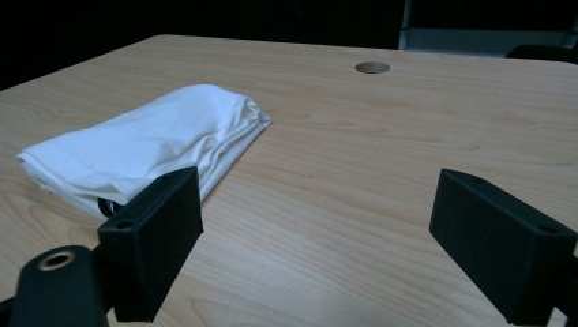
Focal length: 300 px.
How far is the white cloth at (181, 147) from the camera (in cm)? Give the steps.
Real span: about 20.5 cm
Edge pixels: (57, 196), (267, 114)
Apparent span = sqrt((267 - 57)^2 + (196 - 114)^2) = 225 px
Depth = focal length * real span / apparent span = 300 * 20.5 / 225 = 27.3 cm
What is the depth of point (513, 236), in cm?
6.8
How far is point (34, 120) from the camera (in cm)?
39.2
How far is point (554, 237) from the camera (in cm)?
6.1
